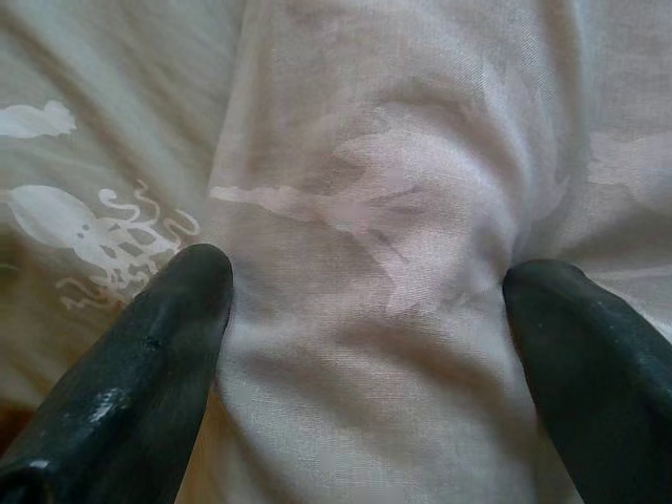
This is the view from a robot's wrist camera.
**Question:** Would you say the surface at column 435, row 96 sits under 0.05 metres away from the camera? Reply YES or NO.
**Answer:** NO.

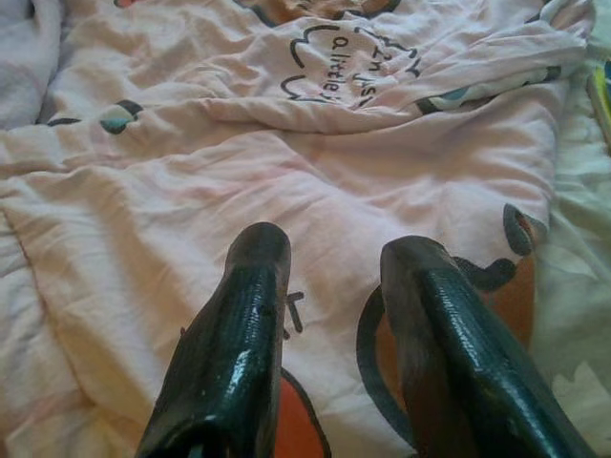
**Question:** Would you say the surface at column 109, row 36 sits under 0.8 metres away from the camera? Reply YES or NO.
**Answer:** YES.

